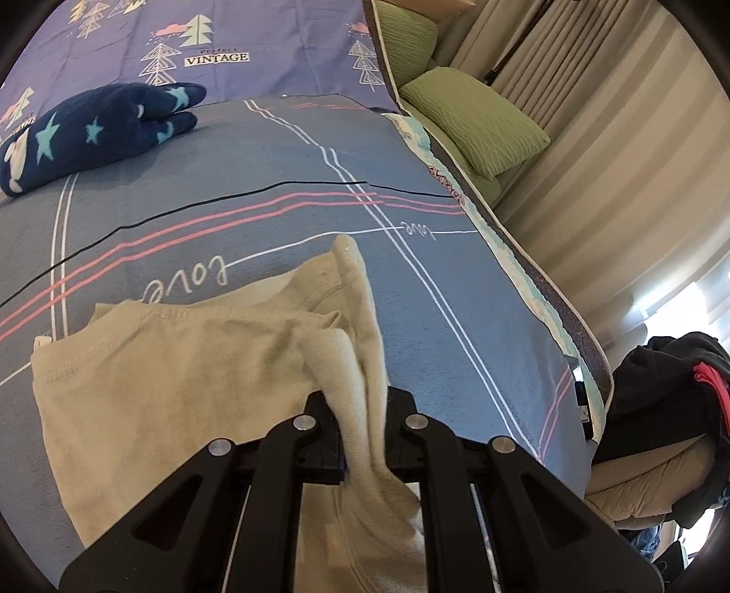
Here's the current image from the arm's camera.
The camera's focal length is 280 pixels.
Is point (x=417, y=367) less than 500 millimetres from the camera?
yes

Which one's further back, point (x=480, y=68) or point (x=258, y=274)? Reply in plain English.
It would be point (x=480, y=68).

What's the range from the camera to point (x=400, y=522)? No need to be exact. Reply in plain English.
It's 68 millimetres away.

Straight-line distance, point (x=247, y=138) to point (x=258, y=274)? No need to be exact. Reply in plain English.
210 millimetres

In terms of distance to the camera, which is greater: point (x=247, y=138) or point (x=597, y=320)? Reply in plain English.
Point (x=597, y=320), it's more distant.

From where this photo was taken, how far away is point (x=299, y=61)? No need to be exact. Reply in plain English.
Its depth is about 535 millimetres.

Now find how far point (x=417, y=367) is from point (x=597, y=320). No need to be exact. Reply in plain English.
That's roughly 1026 millimetres.

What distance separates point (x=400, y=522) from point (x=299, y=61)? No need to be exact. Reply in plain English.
~857 millimetres

